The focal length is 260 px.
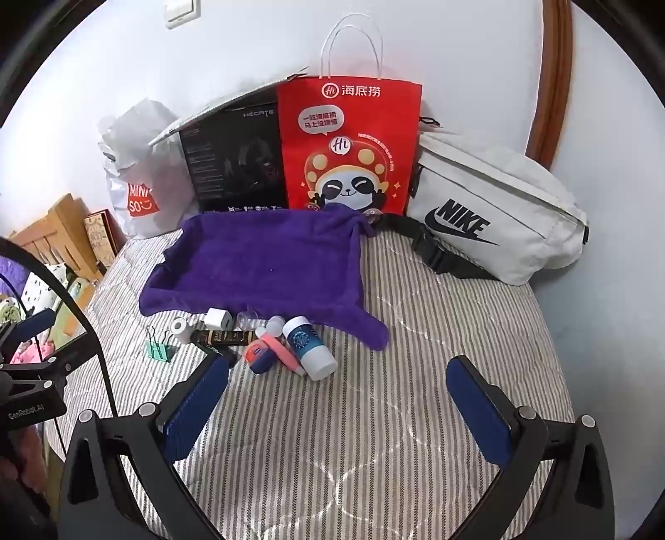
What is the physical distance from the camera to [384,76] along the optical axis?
0.357m

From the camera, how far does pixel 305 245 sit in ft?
1.442

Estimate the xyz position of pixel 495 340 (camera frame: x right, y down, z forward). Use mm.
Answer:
(230, 86, 315)

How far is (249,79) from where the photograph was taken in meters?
0.378

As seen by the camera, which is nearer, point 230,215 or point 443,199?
point 443,199

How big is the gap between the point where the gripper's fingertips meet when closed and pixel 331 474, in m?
0.185

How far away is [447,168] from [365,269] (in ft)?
0.733

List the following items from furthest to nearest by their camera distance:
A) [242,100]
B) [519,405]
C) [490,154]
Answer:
[242,100], [490,154], [519,405]

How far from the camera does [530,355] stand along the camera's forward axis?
29.3cm

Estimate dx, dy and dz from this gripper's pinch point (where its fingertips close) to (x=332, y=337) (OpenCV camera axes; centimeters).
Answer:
(-0.8, 3.6, 19.8)

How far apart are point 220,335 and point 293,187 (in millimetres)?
296

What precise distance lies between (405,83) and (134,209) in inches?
22.40

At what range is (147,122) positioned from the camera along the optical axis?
35.2cm

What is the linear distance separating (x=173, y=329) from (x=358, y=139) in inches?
16.17

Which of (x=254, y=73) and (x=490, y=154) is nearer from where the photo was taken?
(x=490, y=154)

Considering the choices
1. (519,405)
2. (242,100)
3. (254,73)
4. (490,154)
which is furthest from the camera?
(254,73)

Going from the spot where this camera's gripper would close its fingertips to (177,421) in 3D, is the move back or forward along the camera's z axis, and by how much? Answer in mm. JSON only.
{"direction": "back", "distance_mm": 70}

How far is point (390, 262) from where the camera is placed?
42.2 cm

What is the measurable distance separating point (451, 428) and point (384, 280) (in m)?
0.240

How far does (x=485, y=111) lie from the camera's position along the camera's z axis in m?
0.383

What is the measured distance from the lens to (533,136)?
1.267 feet

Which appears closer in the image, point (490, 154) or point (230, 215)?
point (490, 154)

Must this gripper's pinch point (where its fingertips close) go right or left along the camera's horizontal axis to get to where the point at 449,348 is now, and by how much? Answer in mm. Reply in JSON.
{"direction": "right", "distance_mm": 150}

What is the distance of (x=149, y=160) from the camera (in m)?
0.347

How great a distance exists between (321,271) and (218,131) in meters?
0.327

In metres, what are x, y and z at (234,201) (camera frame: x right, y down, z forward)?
(-0.219, -0.171, 0.491)

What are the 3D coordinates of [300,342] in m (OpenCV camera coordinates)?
(-0.043, 0.070, 0.288)
